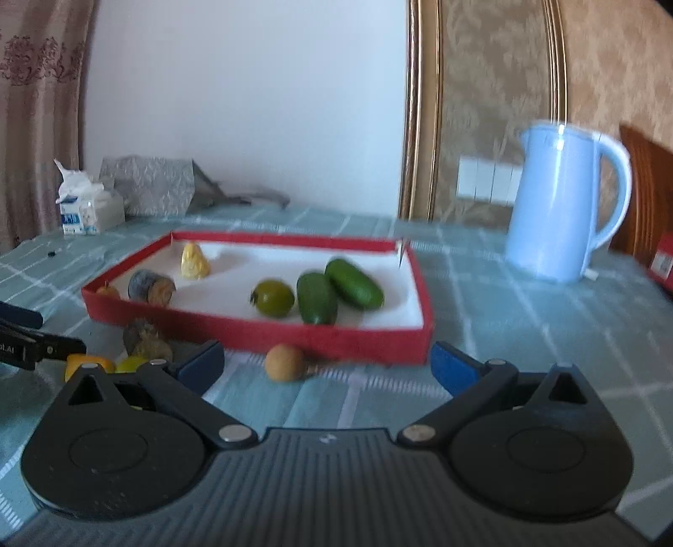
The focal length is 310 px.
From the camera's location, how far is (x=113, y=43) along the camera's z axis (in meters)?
0.776

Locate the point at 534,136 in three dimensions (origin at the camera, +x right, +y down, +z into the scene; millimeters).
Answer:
(320, -201, 374)

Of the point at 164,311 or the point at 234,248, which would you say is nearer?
the point at 164,311

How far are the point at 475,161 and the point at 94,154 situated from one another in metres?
1.348

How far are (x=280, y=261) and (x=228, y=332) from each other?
0.581 ft

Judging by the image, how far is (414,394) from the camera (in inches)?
7.71

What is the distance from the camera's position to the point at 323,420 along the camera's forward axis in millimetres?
174

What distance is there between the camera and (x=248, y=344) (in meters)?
0.225

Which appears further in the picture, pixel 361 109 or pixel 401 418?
pixel 361 109

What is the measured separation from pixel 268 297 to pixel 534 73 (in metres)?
0.776

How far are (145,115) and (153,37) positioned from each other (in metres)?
0.301

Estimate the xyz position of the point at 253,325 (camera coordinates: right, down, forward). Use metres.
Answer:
(-0.051, 0.042, 0.214)

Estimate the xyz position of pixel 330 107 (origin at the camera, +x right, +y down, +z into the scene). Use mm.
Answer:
(11, -418, 750)

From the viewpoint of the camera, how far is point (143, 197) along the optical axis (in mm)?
588

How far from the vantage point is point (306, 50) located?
2.310 ft

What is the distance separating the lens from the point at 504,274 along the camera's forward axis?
15.38 inches

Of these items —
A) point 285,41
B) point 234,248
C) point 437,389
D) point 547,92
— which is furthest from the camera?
point 285,41

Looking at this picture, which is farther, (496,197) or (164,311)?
(496,197)

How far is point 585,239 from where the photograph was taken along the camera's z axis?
0.352 m

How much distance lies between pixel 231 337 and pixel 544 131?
49.0cm

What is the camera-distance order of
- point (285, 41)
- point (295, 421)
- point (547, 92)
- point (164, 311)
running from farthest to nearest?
1. point (285, 41)
2. point (547, 92)
3. point (164, 311)
4. point (295, 421)

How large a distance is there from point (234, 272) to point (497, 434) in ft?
1.112

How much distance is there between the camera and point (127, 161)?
22.99 inches
